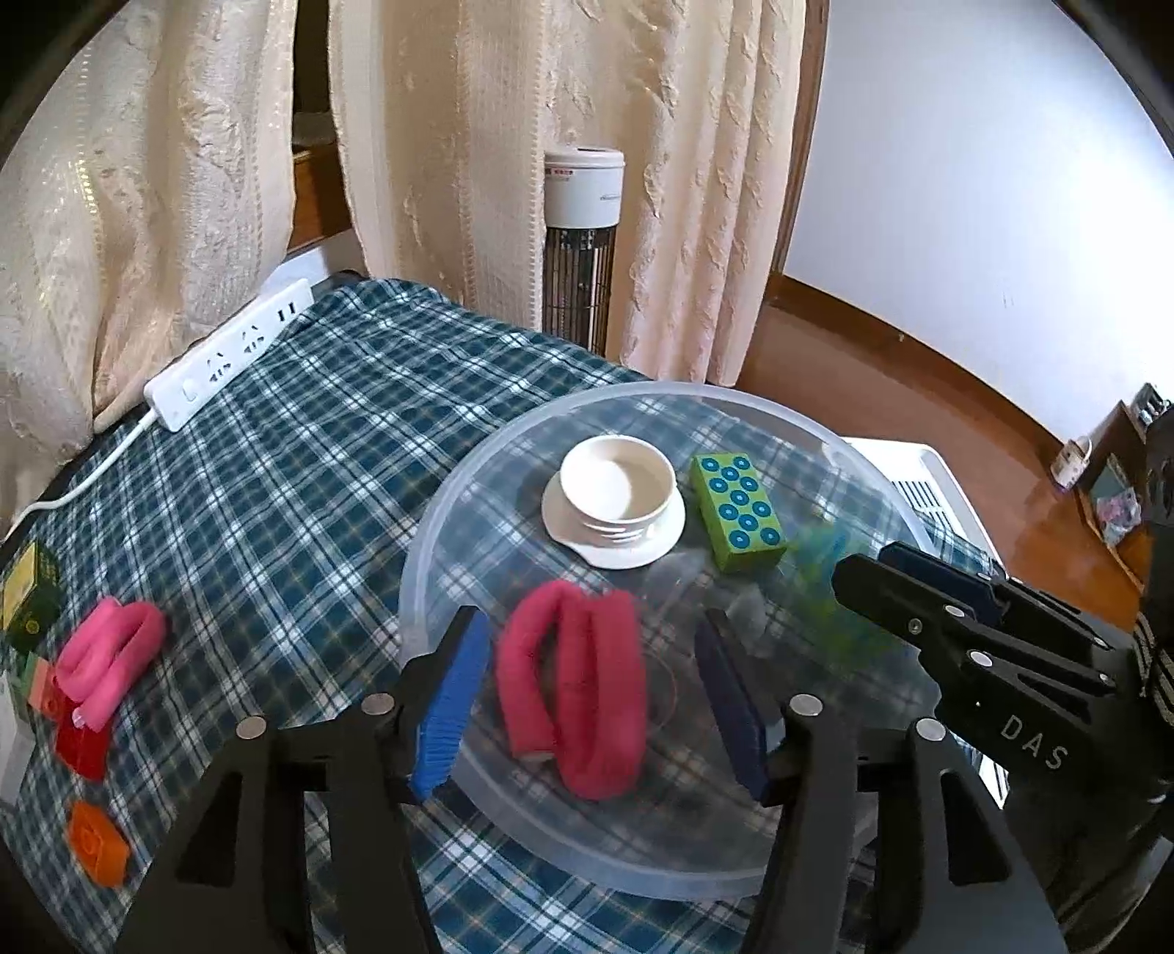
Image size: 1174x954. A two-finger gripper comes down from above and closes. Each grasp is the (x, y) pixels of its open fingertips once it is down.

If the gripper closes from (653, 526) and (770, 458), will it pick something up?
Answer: No

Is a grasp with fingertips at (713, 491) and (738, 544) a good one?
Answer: No

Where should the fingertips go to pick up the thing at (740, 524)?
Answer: [[680, 464], [785, 575]]

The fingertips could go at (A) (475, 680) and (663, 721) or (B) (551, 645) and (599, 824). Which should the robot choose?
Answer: A

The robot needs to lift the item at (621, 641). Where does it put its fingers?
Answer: [[492, 772], [641, 602]]

